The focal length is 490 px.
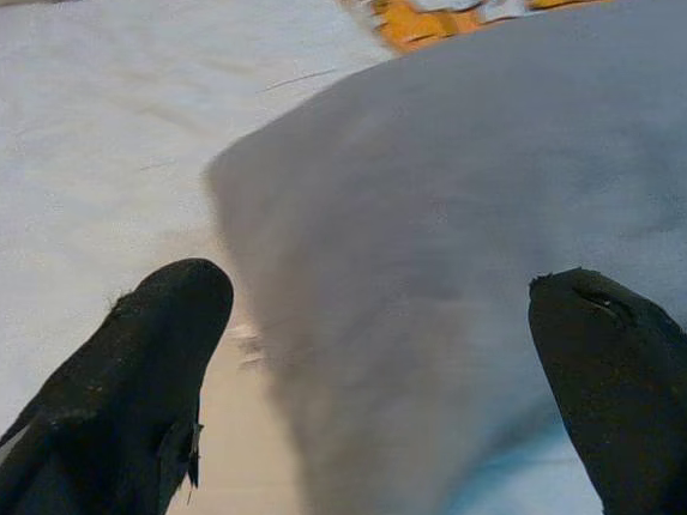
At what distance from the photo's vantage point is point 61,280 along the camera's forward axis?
34.7 centimetres

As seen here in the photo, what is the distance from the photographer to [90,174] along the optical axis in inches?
17.46

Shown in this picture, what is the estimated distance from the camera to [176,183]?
1.381 feet

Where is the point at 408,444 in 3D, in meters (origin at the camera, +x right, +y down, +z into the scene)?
(0.020, 0.058, 0.152)

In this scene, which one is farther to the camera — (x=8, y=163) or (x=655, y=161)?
(x=8, y=163)

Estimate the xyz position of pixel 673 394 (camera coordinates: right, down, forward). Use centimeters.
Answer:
(4.3, 1.8, 6.5)

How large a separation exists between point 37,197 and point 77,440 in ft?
1.451

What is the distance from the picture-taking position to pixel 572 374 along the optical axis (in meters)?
0.088

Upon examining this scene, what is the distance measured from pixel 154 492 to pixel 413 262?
0.377 ft

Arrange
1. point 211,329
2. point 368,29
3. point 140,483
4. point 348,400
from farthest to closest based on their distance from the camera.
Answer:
point 368,29 → point 348,400 → point 211,329 → point 140,483

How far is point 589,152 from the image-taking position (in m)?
0.184

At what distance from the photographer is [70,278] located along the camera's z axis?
348 mm

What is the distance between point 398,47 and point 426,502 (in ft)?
1.764

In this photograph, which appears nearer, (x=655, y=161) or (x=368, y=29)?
(x=655, y=161)

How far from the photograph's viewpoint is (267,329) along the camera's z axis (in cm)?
19.6

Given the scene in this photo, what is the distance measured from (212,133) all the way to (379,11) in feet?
1.065

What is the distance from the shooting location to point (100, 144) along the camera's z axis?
18.88 inches
